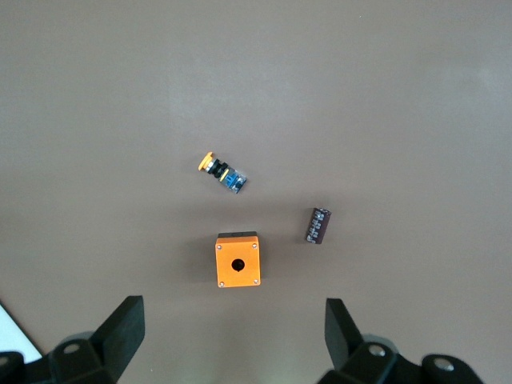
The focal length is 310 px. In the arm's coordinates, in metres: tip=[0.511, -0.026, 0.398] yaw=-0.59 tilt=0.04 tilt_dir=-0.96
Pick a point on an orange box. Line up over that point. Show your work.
Orange box: pixel (237, 250)
Spot straight below the gripper: (240, 197)
Gap right in the picture ≈ -0.008 m
Gap up in the picture ≈ -0.080 m
Picture right, in the arm's axes = (cos(yaw), sin(yaw)) = (cos(-0.59), sin(-0.59)) = (0.831, -0.556)
Picture up, in the arm's axes = (-sin(yaw), cos(yaw)) = (0.556, 0.831)
Move = gap right × picture right + gap up × picture up = -0.008 × (0.831, -0.556) + (-0.080) × (0.556, 0.831) = (-0.051, -0.062) m
New position = tip + move = (0.511, -0.026) + (-0.051, -0.062) = (0.460, -0.088) m
Distance to move = √((-0.051)² + (-0.062)²) = 0.080 m
Already lined up (within 0.02 m)? 0.080 ≥ 0.02, so no
